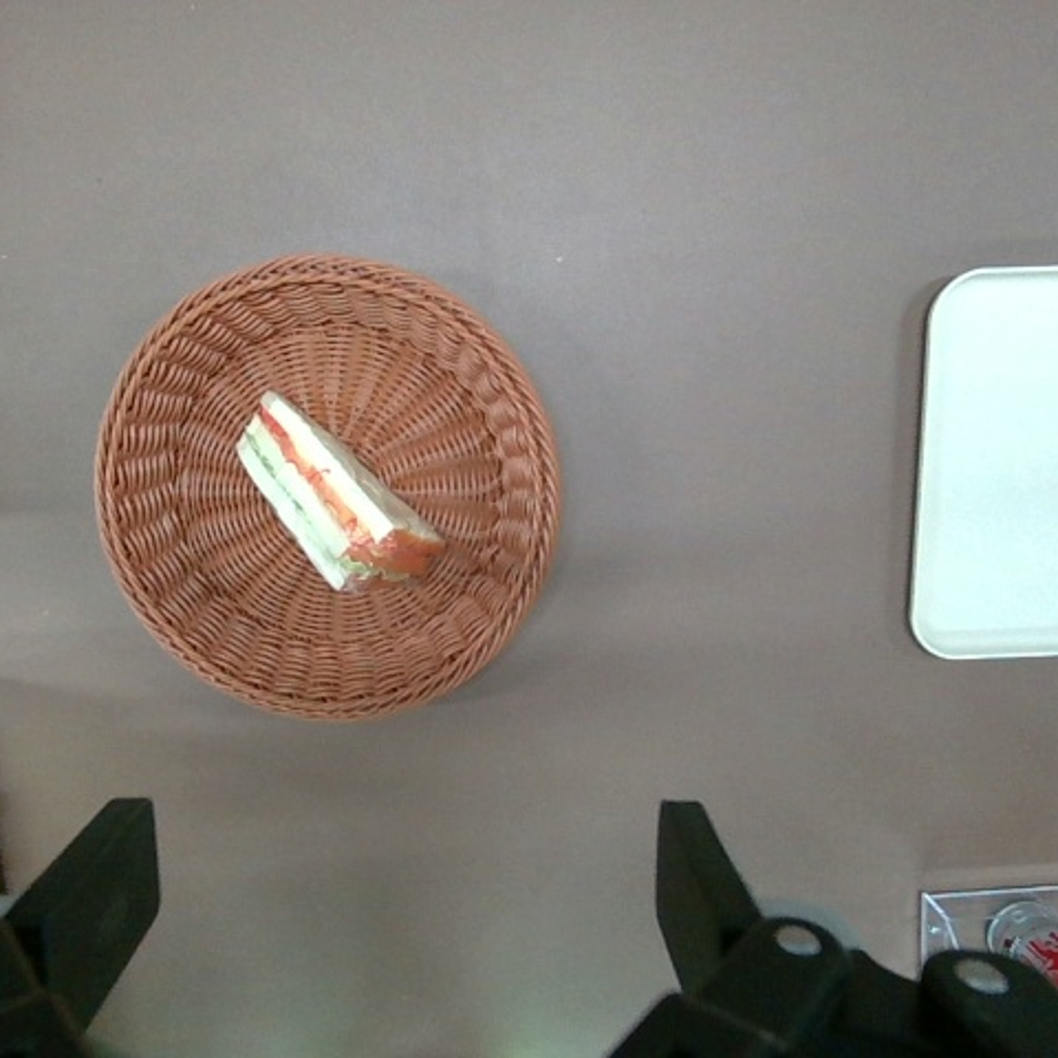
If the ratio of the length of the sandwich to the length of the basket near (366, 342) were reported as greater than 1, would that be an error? yes
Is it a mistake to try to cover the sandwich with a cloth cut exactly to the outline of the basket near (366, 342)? no
